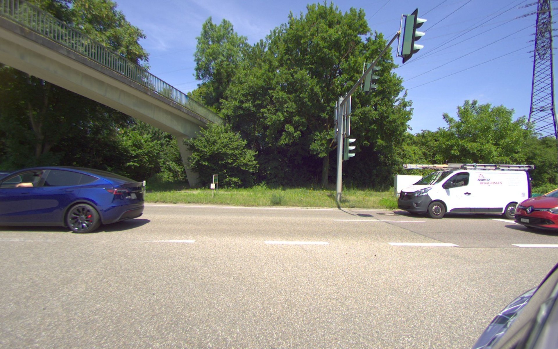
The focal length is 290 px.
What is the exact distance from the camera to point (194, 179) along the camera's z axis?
2413 centimetres

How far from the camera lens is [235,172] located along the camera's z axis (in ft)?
73.7

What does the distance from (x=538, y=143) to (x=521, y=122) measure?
3.76 metres

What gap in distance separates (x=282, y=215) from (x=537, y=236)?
7.37 meters

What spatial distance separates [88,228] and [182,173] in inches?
769

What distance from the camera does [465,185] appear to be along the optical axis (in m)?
11.3

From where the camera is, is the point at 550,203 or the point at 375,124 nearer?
the point at 550,203

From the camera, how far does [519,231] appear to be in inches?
327

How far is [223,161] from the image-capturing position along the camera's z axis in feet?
69.9

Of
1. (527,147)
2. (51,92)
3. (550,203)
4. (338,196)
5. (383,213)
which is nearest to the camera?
(550,203)

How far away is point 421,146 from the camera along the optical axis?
28650mm

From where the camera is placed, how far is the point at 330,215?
11067 mm

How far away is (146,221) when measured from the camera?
875cm

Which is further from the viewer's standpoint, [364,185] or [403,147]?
[364,185]

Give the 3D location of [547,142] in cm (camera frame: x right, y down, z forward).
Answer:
(2484, -249, 2631)

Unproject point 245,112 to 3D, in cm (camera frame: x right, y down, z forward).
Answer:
(-228, -428, 2203)

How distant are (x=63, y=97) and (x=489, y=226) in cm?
2378

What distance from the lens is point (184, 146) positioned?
74.4 ft

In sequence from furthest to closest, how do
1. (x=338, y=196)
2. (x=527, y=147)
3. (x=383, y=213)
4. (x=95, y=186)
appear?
1. (x=527, y=147)
2. (x=338, y=196)
3. (x=383, y=213)
4. (x=95, y=186)

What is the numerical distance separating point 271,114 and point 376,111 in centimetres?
764

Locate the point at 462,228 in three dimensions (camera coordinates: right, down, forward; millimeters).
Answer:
(5555, 1637, 8569)

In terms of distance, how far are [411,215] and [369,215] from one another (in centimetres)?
169

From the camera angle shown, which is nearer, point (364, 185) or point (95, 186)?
point (95, 186)
